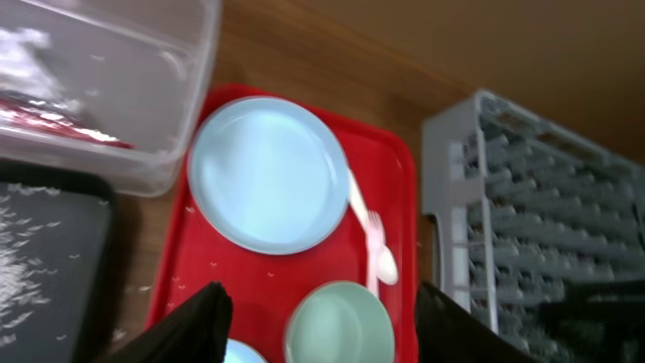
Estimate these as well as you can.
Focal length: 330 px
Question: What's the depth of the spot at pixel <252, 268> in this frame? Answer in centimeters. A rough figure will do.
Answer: 35

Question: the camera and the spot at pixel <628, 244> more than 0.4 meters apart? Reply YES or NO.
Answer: YES.

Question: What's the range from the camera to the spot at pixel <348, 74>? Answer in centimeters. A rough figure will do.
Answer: 49

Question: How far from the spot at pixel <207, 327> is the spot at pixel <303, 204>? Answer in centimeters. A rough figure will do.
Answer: 32

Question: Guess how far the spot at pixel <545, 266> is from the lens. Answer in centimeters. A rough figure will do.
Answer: 44

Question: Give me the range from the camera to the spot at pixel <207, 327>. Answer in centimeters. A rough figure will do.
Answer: 8

